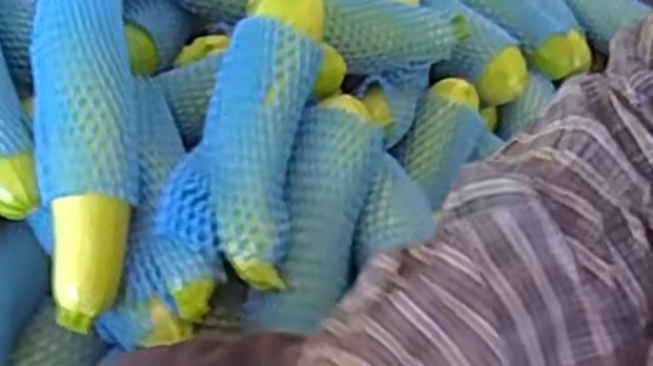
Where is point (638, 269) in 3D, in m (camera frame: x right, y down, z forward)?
(0.116, 0.032, 0.376)

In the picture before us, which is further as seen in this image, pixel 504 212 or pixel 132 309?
pixel 132 309

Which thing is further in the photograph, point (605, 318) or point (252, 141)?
point (252, 141)

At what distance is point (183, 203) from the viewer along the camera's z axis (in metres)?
0.637

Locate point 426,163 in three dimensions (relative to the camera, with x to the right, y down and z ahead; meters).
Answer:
(0.083, -0.016, 0.826)

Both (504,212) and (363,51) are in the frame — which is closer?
(504,212)

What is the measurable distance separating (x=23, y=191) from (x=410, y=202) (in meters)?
0.280

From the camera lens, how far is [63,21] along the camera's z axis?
0.648m

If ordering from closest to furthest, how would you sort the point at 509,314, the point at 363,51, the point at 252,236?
the point at 509,314 < the point at 252,236 < the point at 363,51

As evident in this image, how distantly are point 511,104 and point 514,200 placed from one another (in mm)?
586

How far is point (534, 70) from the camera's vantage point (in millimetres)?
956

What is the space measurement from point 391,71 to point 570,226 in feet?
1.507

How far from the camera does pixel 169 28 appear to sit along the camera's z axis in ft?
2.553

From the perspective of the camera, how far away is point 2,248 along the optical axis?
67.8 centimetres

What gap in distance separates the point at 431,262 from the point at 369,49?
0.445 meters

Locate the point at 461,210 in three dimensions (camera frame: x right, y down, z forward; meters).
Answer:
(0.054, 0.011, 0.402)

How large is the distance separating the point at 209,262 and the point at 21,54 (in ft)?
0.760

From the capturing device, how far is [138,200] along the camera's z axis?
2.090 feet

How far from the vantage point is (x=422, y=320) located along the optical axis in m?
0.347

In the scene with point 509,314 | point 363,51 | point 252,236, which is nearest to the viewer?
point 509,314

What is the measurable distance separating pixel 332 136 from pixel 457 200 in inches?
11.44

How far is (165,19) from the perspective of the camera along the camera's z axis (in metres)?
0.782

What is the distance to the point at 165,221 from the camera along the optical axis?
636mm
